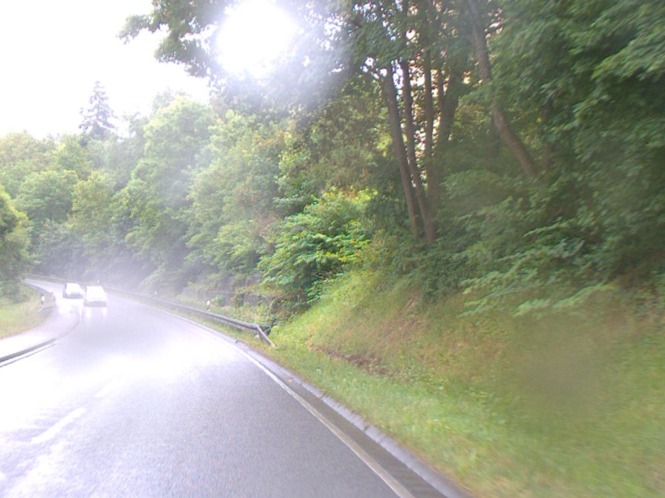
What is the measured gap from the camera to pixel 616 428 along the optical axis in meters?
12.8

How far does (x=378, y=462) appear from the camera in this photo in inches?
434

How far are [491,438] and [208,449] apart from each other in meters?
2.92

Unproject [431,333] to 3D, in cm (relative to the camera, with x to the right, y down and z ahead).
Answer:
(228, 187, 2622)

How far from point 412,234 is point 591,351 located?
12.5 metres

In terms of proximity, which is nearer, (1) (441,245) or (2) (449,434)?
(2) (449,434)

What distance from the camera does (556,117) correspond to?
19.2m

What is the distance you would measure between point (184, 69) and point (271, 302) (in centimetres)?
1540

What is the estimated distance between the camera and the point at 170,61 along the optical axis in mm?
32073

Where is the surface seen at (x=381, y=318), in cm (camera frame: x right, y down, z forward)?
(132, 184, 3100)

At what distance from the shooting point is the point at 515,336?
71.7ft

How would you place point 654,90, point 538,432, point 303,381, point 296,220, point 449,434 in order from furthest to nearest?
point 296,220 → point 303,381 → point 654,90 → point 538,432 → point 449,434

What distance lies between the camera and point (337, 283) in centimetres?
4163

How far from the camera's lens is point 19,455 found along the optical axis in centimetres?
1091

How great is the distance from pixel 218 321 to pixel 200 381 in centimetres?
3456

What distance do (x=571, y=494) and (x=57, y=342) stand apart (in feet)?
106

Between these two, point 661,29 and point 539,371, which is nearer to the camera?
point 661,29

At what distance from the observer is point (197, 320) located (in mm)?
65339

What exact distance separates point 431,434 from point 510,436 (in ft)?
3.32

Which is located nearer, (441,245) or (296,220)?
(441,245)

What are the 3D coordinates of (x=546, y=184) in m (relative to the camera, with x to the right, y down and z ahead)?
(3.90, -1.12, 21.05)

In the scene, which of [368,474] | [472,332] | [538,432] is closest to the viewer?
[368,474]

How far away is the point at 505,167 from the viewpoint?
27.6m
